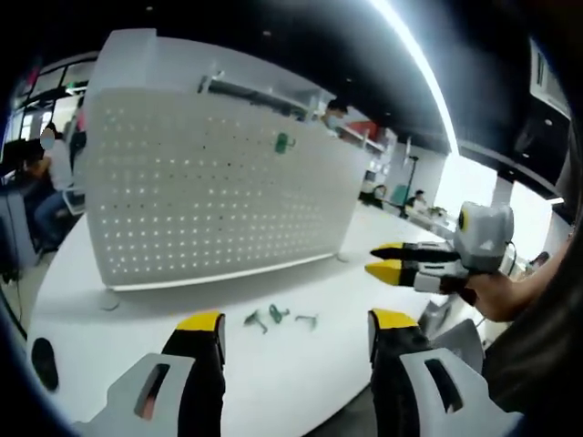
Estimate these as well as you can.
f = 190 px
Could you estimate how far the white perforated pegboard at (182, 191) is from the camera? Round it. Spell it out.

eleven inches

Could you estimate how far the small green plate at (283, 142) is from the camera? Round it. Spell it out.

fifteen inches

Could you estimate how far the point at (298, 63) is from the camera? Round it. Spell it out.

ninety-four inches

